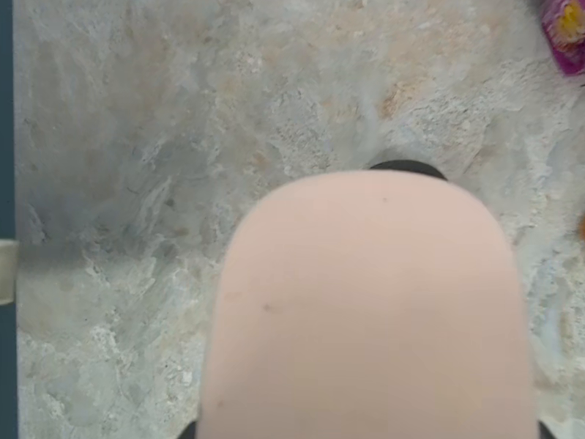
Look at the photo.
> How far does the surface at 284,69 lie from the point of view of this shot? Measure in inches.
11.6 in
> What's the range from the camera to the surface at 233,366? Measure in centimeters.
8.7 cm
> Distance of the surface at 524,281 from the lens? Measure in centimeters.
24.9 cm
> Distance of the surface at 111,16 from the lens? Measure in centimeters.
32.5 cm
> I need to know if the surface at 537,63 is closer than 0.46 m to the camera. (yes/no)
yes
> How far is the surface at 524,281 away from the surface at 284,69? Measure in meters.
0.177 m
